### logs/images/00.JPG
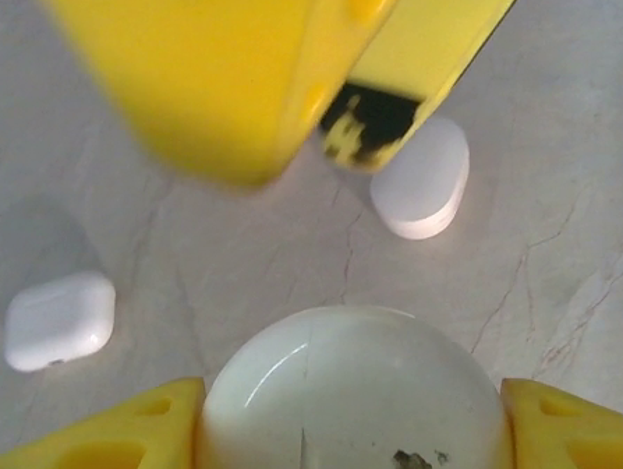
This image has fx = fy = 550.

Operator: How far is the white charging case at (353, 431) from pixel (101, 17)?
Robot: 0.056 metres.
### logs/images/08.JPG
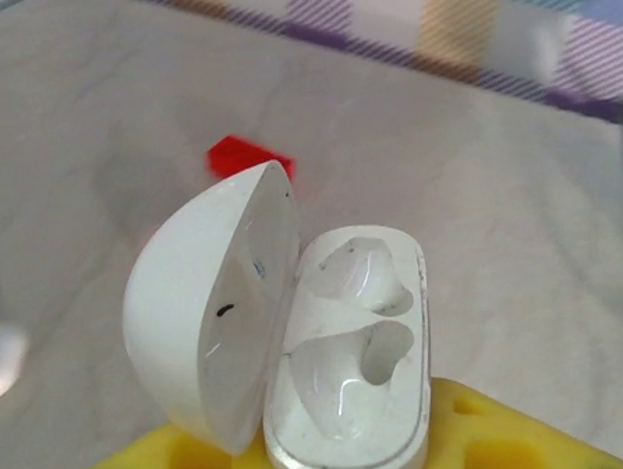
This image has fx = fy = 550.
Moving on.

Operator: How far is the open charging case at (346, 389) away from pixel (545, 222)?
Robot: 0.423 metres.
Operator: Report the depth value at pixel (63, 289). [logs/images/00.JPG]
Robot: 0.291 metres.
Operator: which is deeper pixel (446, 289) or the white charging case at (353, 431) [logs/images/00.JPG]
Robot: Pixel (446, 289).
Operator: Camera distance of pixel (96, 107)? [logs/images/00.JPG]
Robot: 0.387 metres.
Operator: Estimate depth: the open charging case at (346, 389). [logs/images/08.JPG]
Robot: 0.070 metres.
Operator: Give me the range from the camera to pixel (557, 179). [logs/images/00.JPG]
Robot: 0.249 metres.
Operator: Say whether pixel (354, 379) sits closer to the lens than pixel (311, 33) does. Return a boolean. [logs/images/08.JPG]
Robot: True
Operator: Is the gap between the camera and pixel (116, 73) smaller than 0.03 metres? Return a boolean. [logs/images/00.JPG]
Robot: False
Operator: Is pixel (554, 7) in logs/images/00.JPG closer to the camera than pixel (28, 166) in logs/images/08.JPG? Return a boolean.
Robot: True
